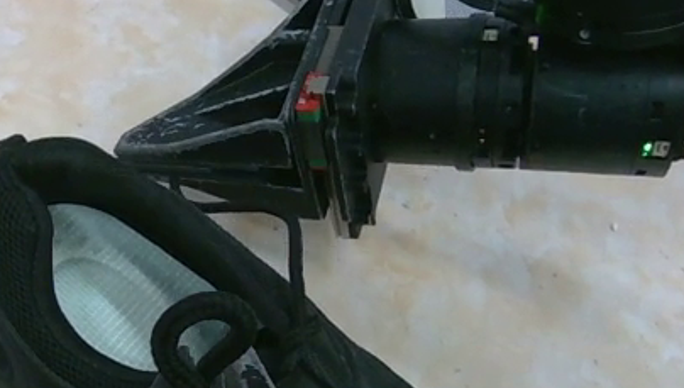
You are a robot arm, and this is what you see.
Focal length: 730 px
depth of the spot at pixel column 278, row 158
27.7 cm
depth of the spot at pixel column 596, row 131
26.8 cm
depth of the spot at pixel column 151, row 83
39.1 cm
depth of the spot at pixel column 639, row 94
26.0 cm
depth of the spot at pixel column 307, row 307
21.5 cm
depth of the spot at pixel column 112, row 55
39.6 cm
Give me the depth of the spot at pixel column 420, row 136.
28.3 cm
Kindly provide the distance between the spot at pixel column 420, row 136 and the spot at pixel column 639, row 94.
7.1 cm
